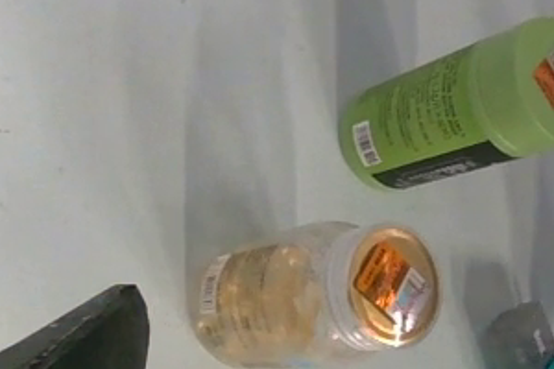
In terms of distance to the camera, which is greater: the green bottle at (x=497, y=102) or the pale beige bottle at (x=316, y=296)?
The green bottle.
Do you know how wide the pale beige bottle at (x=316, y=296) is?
4.4cm.
